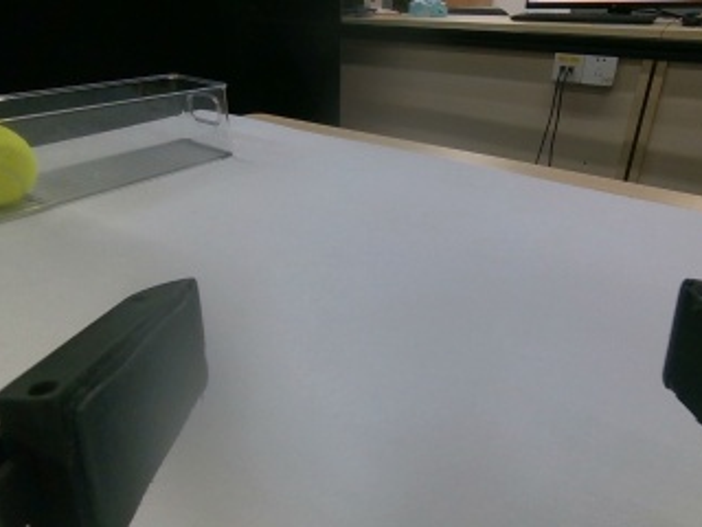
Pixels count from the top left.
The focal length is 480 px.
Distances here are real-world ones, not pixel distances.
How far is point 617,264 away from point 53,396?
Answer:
~31 centimeters.
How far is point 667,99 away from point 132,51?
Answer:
~133 centimeters.
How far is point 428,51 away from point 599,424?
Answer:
~162 centimeters.
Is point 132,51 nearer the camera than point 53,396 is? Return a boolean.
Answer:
False
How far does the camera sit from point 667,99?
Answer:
~123 centimeters.
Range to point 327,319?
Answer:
~26 centimeters.
